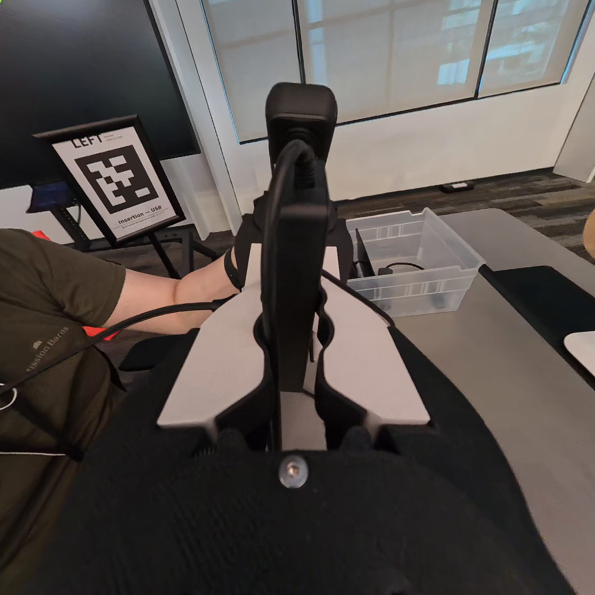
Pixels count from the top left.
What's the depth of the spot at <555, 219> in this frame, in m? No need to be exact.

around 1.9 m

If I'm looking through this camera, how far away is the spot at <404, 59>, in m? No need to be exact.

around 2.2 m

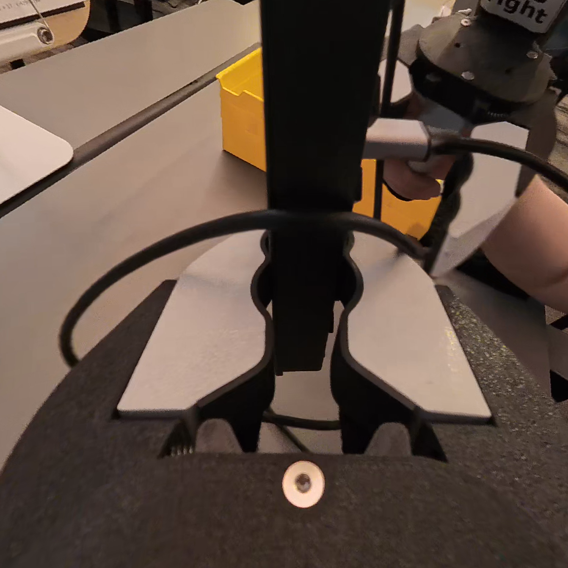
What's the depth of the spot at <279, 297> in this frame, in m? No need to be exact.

around 0.1 m

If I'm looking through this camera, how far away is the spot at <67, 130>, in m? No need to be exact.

around 0.4 m

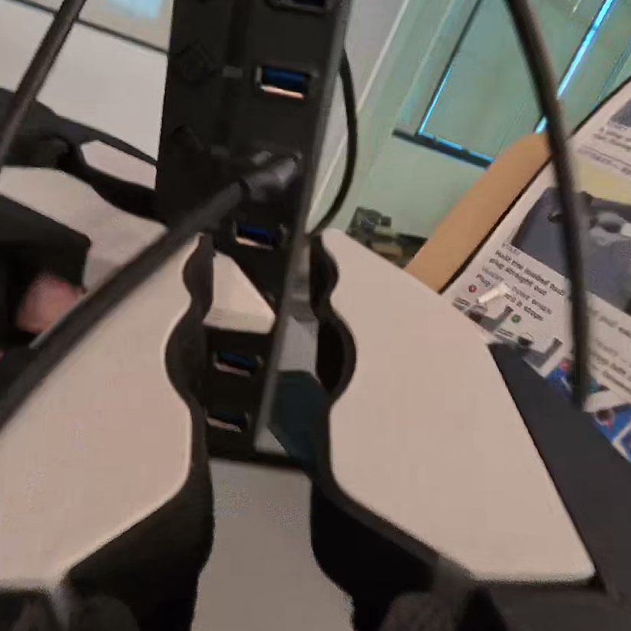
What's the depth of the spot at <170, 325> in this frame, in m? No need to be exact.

around 0.1 m

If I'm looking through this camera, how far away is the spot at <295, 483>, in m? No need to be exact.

around 0.5 m

